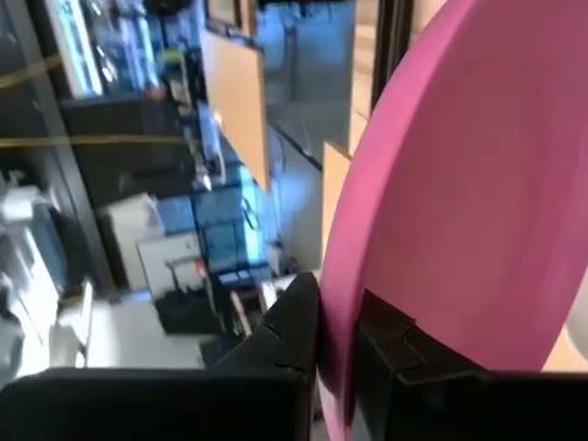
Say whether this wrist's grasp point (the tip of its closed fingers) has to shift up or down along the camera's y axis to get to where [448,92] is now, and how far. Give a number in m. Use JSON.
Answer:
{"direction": "up", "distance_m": 0.056}

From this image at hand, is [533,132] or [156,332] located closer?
[533,132]

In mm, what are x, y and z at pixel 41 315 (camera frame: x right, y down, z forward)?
(-2715, 1019, 4164)

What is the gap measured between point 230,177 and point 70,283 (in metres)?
2.366

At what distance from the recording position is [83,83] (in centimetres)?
376.7

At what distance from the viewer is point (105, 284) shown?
480.7cm

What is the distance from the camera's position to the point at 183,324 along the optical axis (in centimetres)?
448.7

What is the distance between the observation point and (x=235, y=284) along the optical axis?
4.617m

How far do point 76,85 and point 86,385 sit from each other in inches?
175.72

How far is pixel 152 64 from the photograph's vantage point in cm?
380.8

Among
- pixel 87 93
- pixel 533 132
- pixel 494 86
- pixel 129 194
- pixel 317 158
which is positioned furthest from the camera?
pixel 129 194

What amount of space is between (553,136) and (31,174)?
489.1 cm

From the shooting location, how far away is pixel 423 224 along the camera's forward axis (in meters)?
0.127

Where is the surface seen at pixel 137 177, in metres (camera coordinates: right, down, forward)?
(-1.700, -0.471, 4.278)

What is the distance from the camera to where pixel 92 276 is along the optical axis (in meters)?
4.738

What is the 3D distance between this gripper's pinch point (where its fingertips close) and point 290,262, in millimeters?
4458

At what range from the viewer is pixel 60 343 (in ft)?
13.621

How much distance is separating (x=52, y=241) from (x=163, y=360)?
6.074ft

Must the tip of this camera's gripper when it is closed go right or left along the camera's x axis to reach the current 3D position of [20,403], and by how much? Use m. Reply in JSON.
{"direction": "left", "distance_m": 0.033}

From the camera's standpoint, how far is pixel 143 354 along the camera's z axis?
4.351 metres

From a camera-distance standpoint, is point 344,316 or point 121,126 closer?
point 344,316

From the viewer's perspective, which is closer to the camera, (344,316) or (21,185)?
(344,316)

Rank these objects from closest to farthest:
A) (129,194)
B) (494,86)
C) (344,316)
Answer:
(344,316), (494,86), (129,194)

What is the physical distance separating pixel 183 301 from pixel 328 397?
4762 mm

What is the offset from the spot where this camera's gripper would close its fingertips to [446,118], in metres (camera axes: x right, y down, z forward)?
(0.036, -0.050, 0.006)

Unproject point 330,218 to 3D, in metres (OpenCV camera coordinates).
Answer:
(0.105, -0.005, 1.172)
